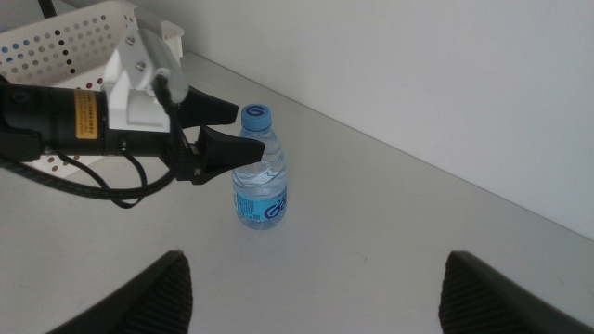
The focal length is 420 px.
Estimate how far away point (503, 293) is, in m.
0.090
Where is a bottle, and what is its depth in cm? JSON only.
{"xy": [258, 177], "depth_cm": 47.1}
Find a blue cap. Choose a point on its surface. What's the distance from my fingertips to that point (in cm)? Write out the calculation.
Where the fingertips would meet: pixel (320, 277), depth ≈ 11.9 cm
Blue cap: pixel (256, 119), depth ≈ 43.8 cm
Ahead = object depth − fingertip depth = 43.8 − 11.9 = 31.9 cm
Right of the fingertips ≈ -4.9 cm
Down from the fingertips ≈ -8.0 cm
Total distance = √(ahead² + right² + down²) = √(31.9² + (-4.9)² + (-8.0)²) = 33.3 cm
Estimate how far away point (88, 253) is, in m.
0.506
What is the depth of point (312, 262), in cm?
50.6
